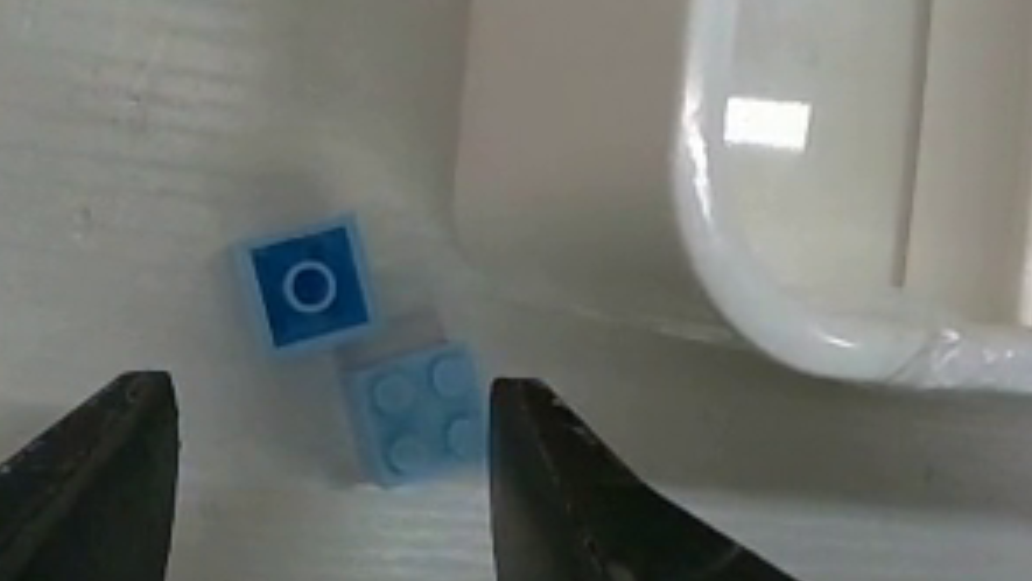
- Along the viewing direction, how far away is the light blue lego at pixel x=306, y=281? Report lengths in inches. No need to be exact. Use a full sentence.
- The distance from the camera to the light blue lego at pixel x=306, y=281 is 7 in.
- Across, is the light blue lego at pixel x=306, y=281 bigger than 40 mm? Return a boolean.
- False
